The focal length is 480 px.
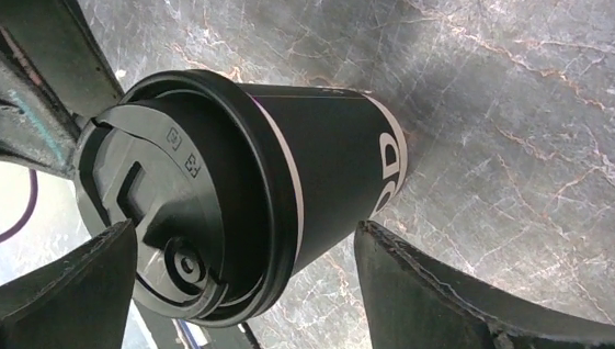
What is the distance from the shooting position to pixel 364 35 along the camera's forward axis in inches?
8.86

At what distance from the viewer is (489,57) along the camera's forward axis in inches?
7.69

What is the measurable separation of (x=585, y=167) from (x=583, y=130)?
0.014 m

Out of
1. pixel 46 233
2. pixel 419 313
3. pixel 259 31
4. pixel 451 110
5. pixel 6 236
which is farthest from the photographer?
pixel 46 233

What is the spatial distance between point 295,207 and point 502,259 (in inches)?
4.41

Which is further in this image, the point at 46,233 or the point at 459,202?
the point at 46,233

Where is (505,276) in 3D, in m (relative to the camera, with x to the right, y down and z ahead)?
(0.082, 0.042, 0.208)

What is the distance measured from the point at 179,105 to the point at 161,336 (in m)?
0.302

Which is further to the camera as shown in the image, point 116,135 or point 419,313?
point 116,135

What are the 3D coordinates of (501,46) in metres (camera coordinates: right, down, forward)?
(0.074, -0.049, 0.192)

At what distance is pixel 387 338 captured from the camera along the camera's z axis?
0.386ft

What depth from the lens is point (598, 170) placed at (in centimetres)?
18.2

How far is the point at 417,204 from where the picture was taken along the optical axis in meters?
0.226

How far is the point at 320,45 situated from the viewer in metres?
0.240

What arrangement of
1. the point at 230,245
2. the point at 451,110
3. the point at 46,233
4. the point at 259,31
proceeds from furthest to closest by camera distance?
the point at 46,233 > the point at 259,31 > the point at 451,110 > the point at 230,245

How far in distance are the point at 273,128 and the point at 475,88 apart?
0.325 feet

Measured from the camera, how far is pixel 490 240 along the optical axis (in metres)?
0.209

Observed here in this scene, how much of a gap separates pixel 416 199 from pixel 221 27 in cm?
15.0

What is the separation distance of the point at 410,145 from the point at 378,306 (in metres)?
0.111

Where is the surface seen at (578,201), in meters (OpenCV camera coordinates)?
(0.099, 0.010, 0.187)

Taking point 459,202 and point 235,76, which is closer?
point 459,202

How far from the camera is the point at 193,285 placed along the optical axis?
0.136 metres

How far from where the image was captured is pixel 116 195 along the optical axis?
0.494ft
